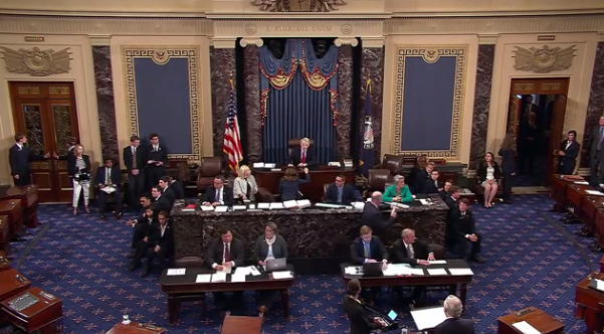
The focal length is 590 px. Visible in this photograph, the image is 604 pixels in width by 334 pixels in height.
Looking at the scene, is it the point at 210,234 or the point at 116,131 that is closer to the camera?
the point at 210,234

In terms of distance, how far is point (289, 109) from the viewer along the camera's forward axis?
517 inches

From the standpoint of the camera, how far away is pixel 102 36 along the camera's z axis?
12.6 m

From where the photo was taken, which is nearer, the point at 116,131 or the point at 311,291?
the point at 311,291

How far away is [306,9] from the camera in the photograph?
12414 mm

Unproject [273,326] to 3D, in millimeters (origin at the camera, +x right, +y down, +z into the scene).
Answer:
(-395, 2238, 8281)

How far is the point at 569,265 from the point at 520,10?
5.76 m

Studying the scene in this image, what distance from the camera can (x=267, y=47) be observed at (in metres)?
12.8

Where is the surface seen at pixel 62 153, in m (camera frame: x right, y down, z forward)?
(-5.33, -0.30, 13.12)

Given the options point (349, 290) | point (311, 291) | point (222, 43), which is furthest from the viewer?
point (222, 43)

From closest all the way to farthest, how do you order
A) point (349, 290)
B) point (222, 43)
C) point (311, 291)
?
1. point (349, 290)
2. point (311, 291)
3. point (222, 43)

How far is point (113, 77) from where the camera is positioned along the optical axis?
12.9 meters

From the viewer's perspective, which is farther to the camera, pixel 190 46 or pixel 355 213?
pixel 190 46

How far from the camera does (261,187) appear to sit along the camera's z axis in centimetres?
1234

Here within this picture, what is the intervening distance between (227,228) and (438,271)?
3.10m

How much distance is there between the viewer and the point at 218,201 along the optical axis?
10102 millimetres

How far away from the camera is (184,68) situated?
13.0 meters

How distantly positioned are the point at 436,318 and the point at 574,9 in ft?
28.7

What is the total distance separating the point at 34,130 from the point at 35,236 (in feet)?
9.08

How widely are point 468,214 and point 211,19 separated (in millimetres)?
6655

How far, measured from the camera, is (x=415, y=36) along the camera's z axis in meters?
13.1

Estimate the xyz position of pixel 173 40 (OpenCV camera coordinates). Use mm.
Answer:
(-2805, -2750, 12852)

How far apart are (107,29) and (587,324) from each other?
1056 centimetres
